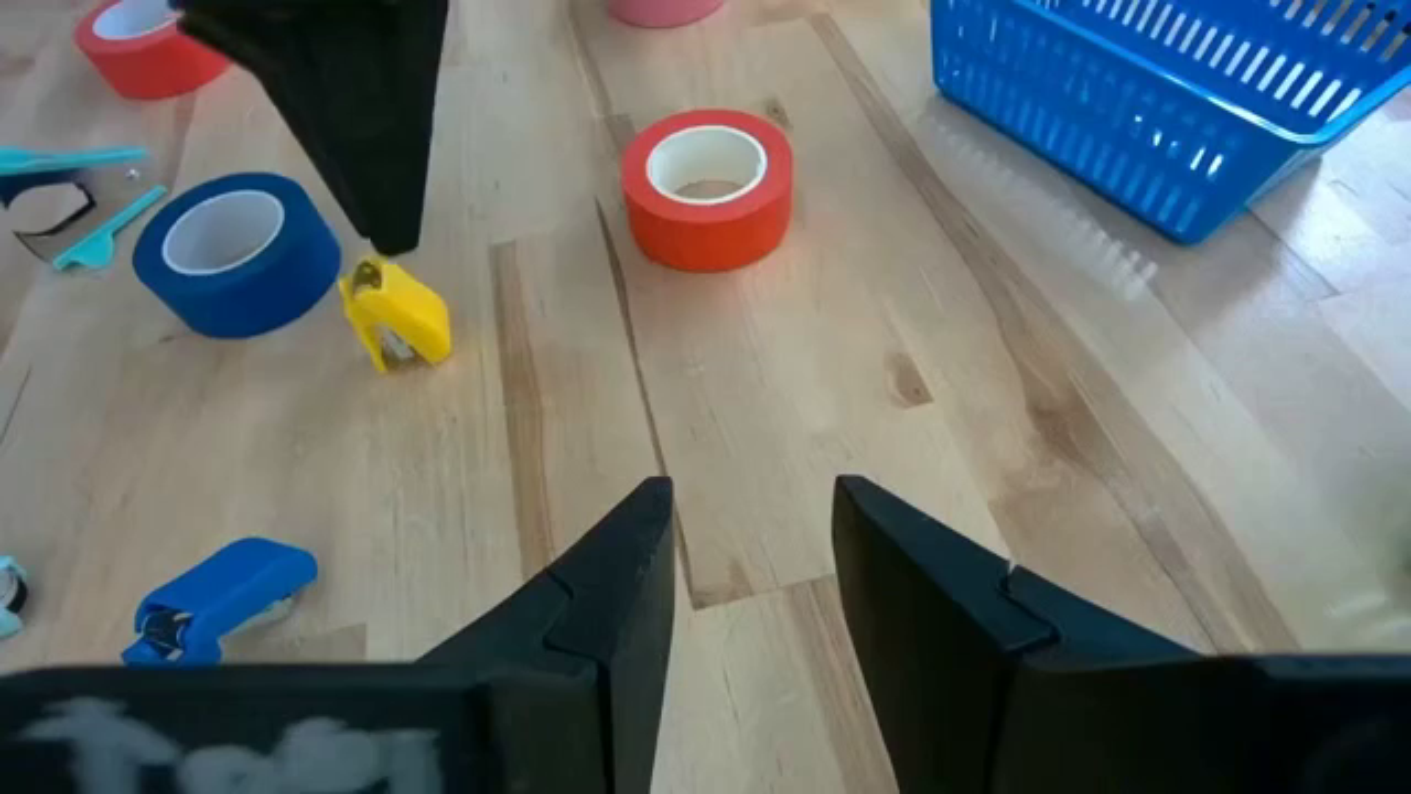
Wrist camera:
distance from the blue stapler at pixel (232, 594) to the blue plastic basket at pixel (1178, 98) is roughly 29.6 centimetres
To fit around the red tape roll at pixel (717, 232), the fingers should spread 5.7 centimetres.
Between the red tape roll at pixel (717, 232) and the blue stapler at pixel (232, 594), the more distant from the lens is the red tape roll.
